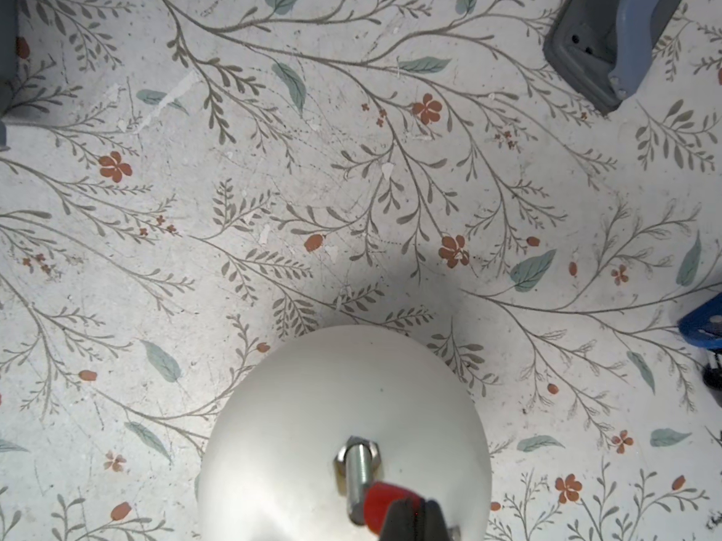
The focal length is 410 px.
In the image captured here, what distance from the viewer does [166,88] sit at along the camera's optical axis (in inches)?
8.99

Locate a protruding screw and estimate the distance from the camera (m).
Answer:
[358,470], 0.119 m

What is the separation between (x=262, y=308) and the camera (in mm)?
234

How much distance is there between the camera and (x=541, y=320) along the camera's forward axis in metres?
0.240

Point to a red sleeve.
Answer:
(383, 504)

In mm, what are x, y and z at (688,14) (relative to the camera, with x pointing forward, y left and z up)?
(236, -203, 148)

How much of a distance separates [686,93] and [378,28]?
7.65 inches

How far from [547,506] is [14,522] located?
0.969 ft

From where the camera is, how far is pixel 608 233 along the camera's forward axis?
240 mm

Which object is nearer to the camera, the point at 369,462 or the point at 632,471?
the point at 369,462

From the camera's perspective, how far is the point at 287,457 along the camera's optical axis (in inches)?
5.15

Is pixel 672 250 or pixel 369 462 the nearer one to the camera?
pixel 369 462

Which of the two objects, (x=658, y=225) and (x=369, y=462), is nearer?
(x=369, y=462)

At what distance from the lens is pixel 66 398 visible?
233mm

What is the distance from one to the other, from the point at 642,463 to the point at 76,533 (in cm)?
33.5

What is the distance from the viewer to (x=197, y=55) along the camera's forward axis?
0.228 meters

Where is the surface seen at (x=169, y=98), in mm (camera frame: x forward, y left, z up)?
(229, 93, 80)

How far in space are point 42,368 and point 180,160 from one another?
12.0 centimetres

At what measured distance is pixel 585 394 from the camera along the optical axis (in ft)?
0.798
